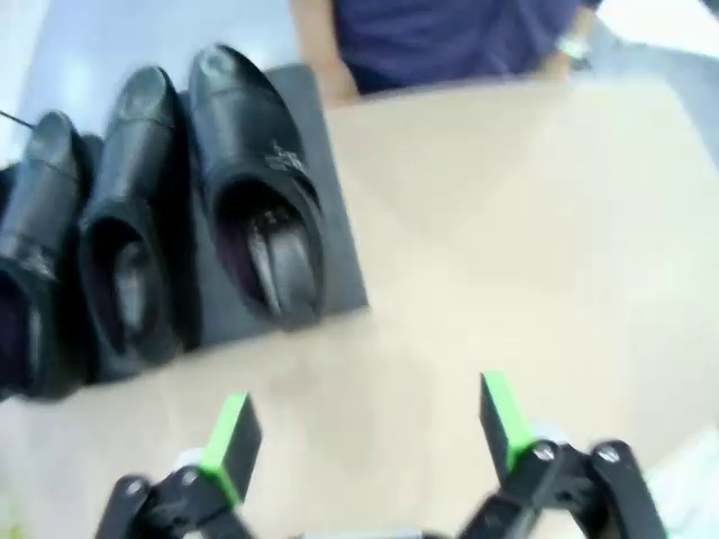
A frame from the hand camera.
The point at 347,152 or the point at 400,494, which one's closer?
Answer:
the point at 400,494
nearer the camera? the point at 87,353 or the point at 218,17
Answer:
the point at 87,353
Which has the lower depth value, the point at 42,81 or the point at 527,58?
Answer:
the point at 527,58
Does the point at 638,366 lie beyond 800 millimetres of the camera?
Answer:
no
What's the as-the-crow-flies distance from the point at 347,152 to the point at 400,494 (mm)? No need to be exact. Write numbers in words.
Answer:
three hundred eighty-five millimetres
